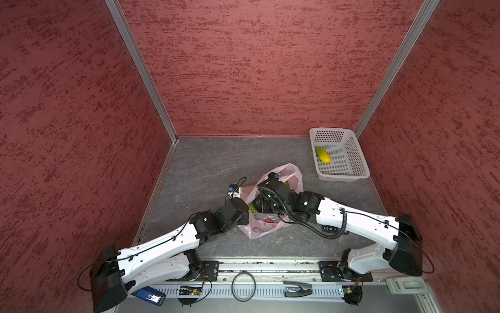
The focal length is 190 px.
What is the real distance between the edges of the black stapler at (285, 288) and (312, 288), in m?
0.101
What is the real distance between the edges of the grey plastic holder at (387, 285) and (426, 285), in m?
0.133
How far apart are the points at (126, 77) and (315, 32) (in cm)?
83.8
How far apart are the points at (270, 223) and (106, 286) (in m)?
0.588
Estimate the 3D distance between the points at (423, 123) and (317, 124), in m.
0.519
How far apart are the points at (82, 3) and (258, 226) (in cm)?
101.0
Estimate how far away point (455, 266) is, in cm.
64.1
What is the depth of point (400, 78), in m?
0.897
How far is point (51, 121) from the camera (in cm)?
51.8
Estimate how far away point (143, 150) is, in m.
0.937
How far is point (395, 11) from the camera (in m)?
0.751
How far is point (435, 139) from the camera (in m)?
0.713
